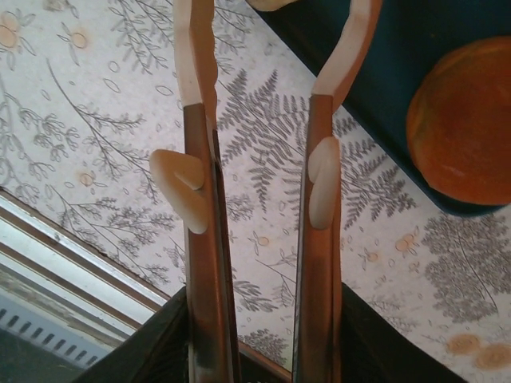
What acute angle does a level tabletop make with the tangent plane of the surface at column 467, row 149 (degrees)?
About 30°.
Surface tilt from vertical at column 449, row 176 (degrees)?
About 44°.
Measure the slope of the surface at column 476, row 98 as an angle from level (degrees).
About 34°.
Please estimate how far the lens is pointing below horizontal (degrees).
About 65°.
